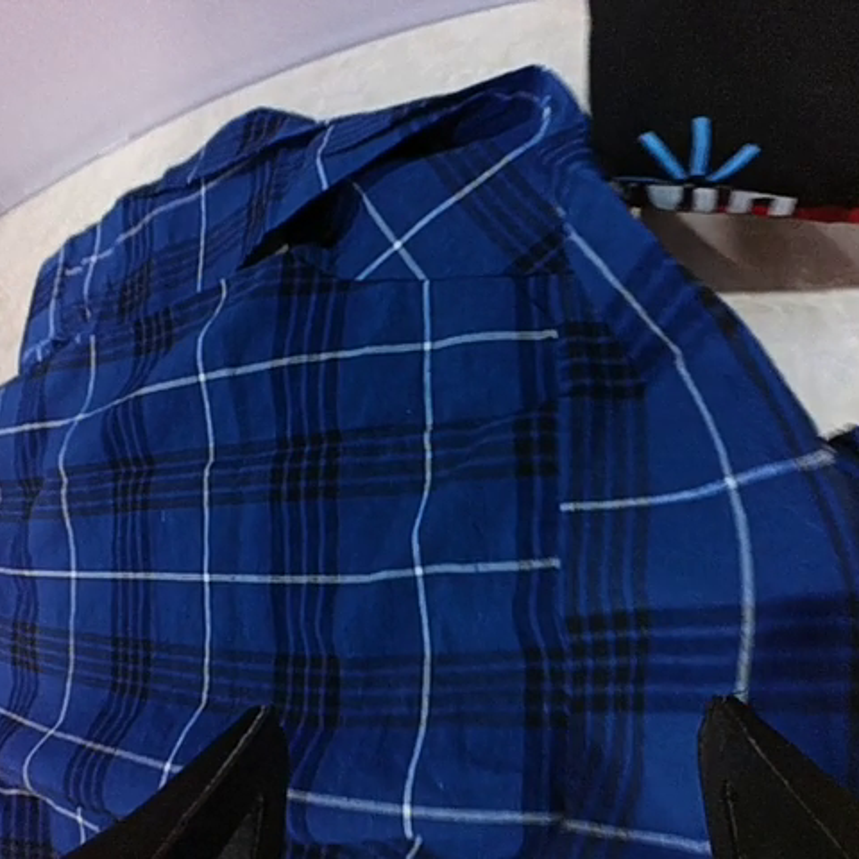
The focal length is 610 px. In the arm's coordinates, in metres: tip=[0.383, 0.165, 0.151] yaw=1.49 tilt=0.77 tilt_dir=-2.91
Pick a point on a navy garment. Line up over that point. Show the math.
Navy garment: at (373, 442)
Where the gripper would land: (593, 666)
Gap right in the image ≈ -0.095 m
Gap up in the image ≈ 0.098 m
Image right, in the arm's axes = (cos(yaw), sin(yaw)) = (cos(1.49), sin(1.49)) = (0.081, 0.997)
Image up, in the arm's axes = (-sin(yaw), cos(yaw)) = (-0.997, 0.081)
Move = gap right × image right + gap up × image up = -0.095 × (0.081, 0.997) + 0.098 × (-0.997, 0.081) = (-0.105, -0.087) m
New position = tip + move = (0.383, 0.165) + (-0.105, -0.087) = (0.278, 0.078) m
Length of the move = √((-0.105)² + (-0.087)²) = 0.136 m
Lined up before the move (within 0.02 m)? 0.136 ≥ 0.02, so no
